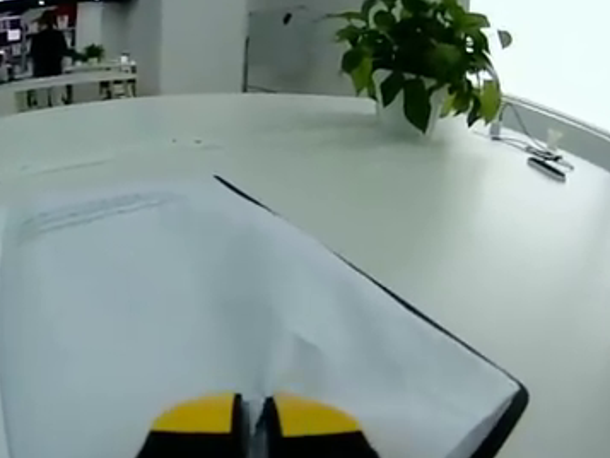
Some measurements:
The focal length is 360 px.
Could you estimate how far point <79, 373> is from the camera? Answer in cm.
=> 10.7 centimeters.
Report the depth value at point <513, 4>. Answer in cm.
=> 163.3 centimeters.
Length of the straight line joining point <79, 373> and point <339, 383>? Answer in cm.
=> 9.8 centimeters.
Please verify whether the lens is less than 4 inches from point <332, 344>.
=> No.
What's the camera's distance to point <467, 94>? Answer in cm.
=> 67.6 centimeters.
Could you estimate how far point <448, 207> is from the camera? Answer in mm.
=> 355 millimeters.
